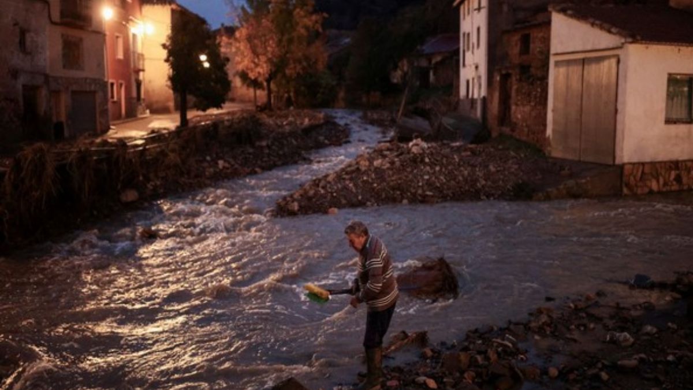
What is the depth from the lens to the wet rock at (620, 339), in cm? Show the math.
Edge pixels: (606, 338), (634, 339)
True size parallel to the image plane ~ 33.0 cm
Size in the image = sqrt((634 - 606)**2 + (339 - 338)**2) = 28 px
Focal length ~ 650 px
Depth = focal length * true size / size in the image = 650 * 33.0 / 28 = 766.1 cm
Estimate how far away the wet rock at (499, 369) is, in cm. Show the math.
Edge pixels: (489, 369), (508, 368)
True size parallel to the image plane ~ 20.2 cm
Size in the image = sqrt((508 - 489)**2 + (369 - 368)**2) = 19 px
Depth = focal length * true size / size in the image = 650 * 20.2 / 19 = 691.1 cm
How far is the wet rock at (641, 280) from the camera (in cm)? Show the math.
Edge pixels: (630, 281), (653, 281)
True size parallel to the image plane ~ 35.6 cm
Size in the image = 653 - 630 = 23 px
Depth = focal length * true size / size in the image = 650 * 35.6 / 23 = 1006.1 cm
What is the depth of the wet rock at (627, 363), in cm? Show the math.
Edge pixels: (617, 364), (639, 363)
True size parallel to the image plane ~ 22.4 cm
Size in the image = sqrt((639 - 617)**2 + (364 - 363)**2) = 22 px
Depth = focal length * true size / size in the image = 650 * 22.4 / 22 = 661.8 cm
